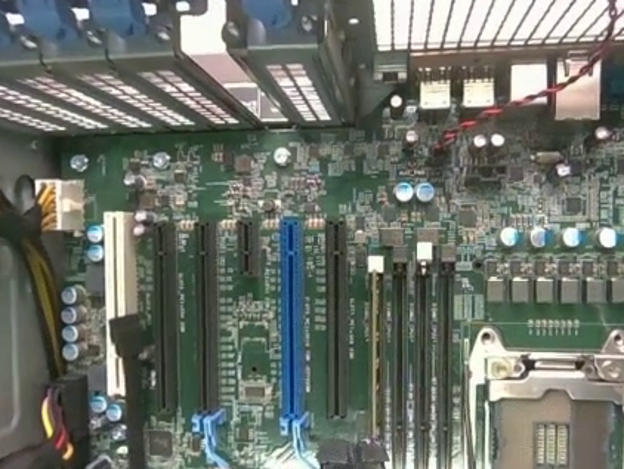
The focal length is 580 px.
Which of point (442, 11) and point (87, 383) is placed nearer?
point (442, 11)

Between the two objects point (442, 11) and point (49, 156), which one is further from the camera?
point (49, 156)

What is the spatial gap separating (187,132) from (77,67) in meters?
0.103

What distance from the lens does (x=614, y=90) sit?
0.246 metres

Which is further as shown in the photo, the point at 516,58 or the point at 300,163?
the point at 300,163

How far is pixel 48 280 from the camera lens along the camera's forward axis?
273 mm

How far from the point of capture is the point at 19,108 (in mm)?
229

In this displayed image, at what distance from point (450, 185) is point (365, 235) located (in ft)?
0.143

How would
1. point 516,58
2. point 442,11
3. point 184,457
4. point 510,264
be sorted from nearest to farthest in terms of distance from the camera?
point 442,11 < point 516,58 < point 510,264 < point 184,457

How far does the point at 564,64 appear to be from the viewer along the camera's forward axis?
0.226 m

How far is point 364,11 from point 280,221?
105 millimetres

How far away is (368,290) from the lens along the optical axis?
0.865 ft

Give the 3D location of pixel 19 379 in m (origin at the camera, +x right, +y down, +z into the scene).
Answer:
(-0.133, 0.066, 0.262)

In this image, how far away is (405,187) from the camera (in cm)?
25.7

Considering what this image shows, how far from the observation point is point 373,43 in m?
0.219

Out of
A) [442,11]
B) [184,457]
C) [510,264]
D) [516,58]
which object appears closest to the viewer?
[442,11]

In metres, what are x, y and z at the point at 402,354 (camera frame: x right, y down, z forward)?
(0.041, 0.054, 0.260)

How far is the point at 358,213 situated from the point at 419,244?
1.40 inches

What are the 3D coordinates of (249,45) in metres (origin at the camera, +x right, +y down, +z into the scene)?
(-0.017, -0.052, 0.163)

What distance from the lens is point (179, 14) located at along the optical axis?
165mm

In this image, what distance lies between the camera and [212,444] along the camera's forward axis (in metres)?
0.261

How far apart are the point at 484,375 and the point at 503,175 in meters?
0.088

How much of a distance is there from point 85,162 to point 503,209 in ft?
0.647
